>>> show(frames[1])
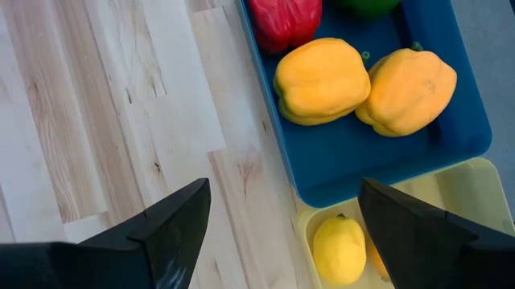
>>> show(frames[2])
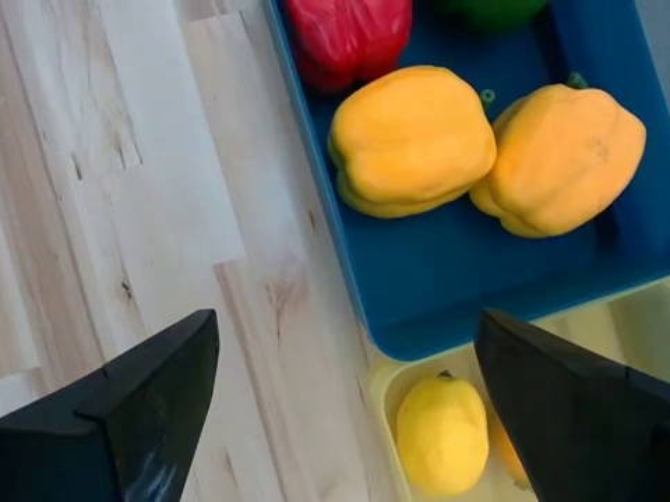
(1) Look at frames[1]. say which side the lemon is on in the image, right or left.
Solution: right
